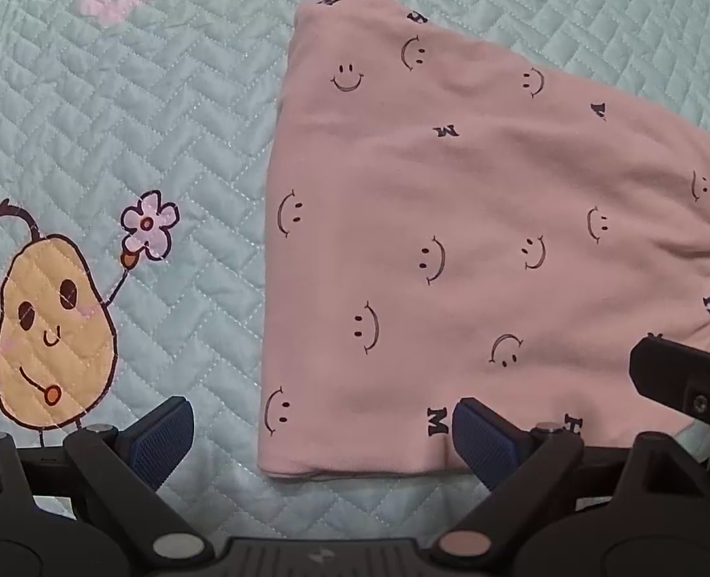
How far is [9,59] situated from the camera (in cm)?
22.0

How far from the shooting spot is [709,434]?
19.8 centimetres

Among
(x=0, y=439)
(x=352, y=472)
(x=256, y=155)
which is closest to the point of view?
(x=0, y=439)

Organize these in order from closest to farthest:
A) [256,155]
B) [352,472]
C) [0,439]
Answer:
[0,439], [352,472], [256,155]

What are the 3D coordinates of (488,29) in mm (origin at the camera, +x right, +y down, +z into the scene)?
(75, -140, 232)

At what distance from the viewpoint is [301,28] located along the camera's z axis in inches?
7.94

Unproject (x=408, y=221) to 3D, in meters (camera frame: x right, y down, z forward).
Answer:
(0.021, -0.026, 0.186)

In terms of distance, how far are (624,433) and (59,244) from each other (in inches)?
10.51

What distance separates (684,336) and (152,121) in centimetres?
26.7

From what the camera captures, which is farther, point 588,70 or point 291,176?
point 588,70

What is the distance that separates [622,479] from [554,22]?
257 millimetres

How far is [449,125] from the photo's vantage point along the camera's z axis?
7.75 inches

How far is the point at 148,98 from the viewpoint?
217mm

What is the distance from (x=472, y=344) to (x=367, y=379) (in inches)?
1.64

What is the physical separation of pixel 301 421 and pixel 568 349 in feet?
0.352

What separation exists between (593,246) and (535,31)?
5.33 inches

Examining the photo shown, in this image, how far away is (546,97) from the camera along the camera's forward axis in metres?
0.198

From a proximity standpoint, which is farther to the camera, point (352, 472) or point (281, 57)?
point (281, 57)

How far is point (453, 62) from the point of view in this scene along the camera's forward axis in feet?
0.668

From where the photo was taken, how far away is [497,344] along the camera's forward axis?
7.05 inches

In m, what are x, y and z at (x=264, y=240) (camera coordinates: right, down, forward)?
(-0.038, -0.021, 0.205)

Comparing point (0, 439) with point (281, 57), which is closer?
point (0, 439)

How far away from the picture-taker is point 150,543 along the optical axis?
58 mm
